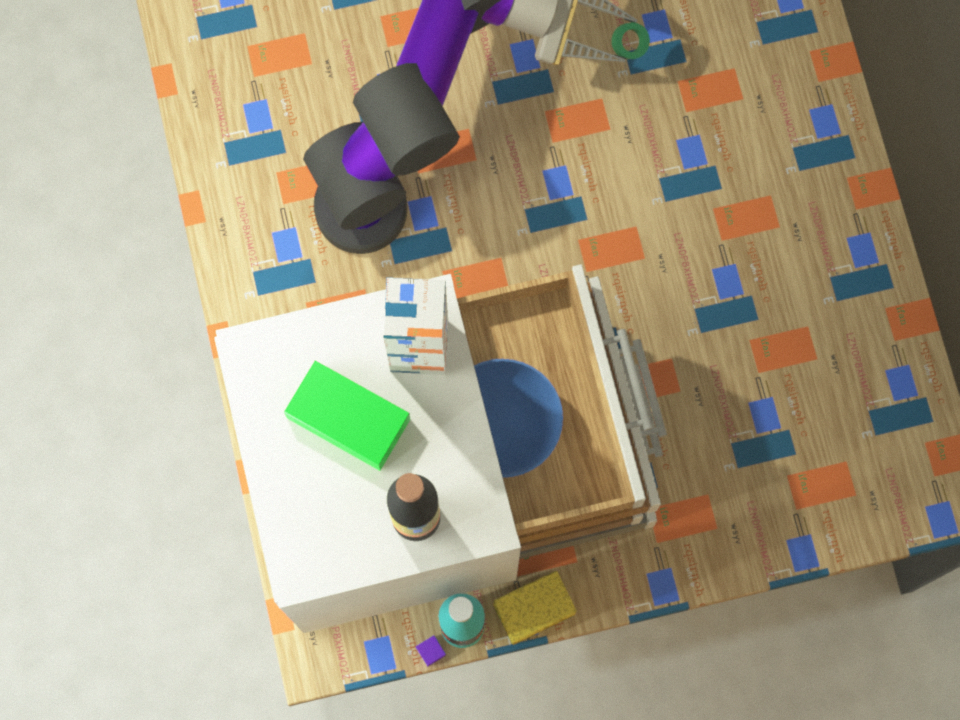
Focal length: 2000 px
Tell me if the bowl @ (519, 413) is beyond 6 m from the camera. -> No
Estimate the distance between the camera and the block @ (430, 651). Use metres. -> 2.73 m
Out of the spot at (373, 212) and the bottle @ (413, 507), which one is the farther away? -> The spot at (373, 212)
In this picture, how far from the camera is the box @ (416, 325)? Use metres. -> 2.30 m
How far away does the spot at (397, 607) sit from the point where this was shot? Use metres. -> 2.73 m
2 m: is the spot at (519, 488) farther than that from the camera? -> Yes
